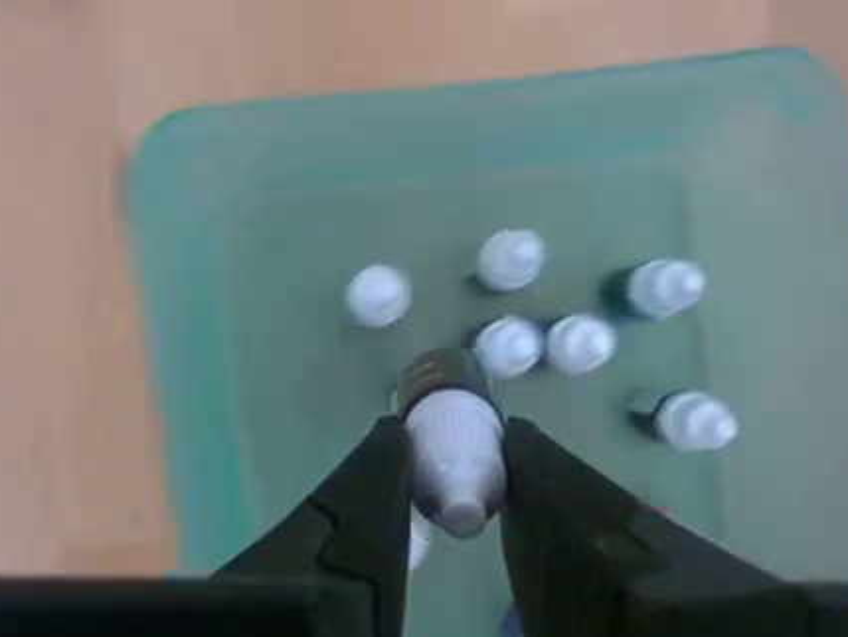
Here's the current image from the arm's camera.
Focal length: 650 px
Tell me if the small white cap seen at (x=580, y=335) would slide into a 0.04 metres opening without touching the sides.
yes
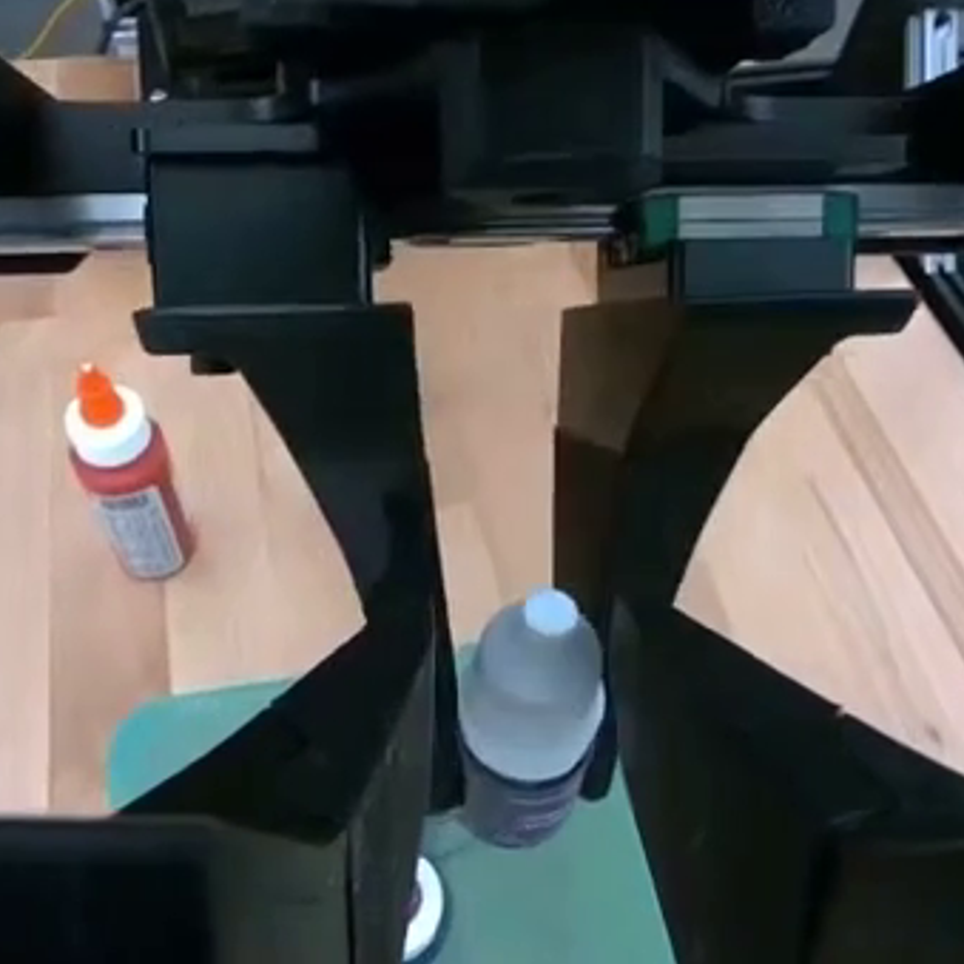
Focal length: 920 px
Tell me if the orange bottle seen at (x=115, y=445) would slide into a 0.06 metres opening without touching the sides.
yes
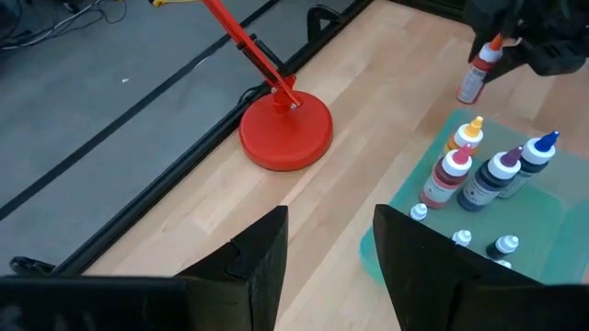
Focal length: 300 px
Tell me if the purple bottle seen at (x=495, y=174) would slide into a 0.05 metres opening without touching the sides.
yes
